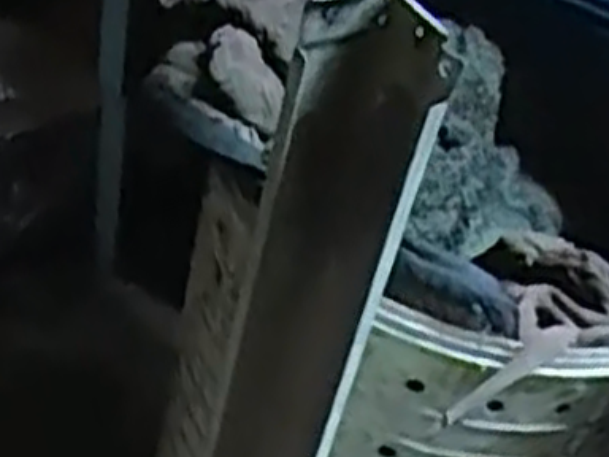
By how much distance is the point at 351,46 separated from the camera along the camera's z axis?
39.6 centimetres

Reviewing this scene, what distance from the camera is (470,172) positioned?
0.556m

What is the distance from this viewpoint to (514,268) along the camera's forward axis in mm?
541

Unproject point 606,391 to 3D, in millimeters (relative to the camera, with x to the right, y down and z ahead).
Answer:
(128, 70, 531)

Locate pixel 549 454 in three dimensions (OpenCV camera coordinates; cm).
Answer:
(11.1, 10.4, 56.2)

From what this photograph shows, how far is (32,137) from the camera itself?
95.9 centimetres

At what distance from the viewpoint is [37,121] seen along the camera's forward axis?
95.4 centimetres

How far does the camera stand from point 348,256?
0.476 m

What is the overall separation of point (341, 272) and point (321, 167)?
0.206ft

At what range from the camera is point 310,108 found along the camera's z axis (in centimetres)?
40.8

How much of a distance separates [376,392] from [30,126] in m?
0.517

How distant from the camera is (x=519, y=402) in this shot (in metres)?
0.528

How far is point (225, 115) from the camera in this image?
0.531 metres

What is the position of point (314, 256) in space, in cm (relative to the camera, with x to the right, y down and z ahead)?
(0.3, 1.1, 47.4)

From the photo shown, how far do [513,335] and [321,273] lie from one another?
82 mm
